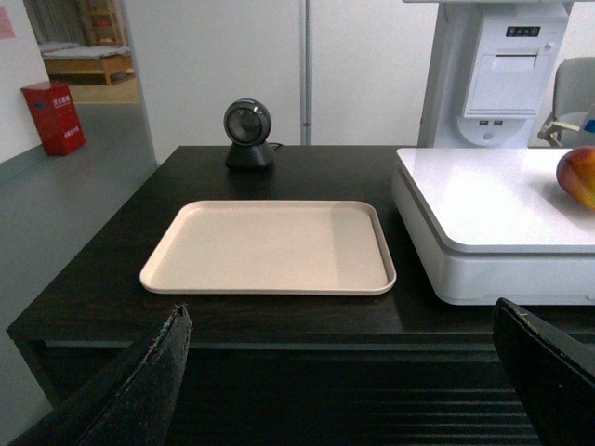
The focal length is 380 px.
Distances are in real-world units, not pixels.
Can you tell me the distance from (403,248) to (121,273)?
1.188 feet

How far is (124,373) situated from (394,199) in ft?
1.79

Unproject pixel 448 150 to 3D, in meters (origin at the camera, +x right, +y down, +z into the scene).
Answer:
(0.221, -0.127, 0.583)

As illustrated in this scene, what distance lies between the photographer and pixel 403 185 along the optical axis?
0.53 metres

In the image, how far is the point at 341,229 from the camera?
54.5cm

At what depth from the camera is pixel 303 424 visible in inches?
16.97

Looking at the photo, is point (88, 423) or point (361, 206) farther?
point (361, 206)

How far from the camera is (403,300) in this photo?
416 mm

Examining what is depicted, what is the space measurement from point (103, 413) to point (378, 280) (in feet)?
1.30

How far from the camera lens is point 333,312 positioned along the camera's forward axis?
0.40m

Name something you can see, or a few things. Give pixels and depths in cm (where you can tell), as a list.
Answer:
- scale (475, 210)
- mango (580, 177): 40.1 cm

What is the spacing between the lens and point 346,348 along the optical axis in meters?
0.39

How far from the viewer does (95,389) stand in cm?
7.0

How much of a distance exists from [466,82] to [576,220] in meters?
0.30

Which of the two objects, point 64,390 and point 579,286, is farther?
point 64,390

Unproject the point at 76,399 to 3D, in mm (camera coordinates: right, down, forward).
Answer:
(-42, 31, 68)

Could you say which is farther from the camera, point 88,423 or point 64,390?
point 64,390

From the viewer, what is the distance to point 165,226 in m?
0.56
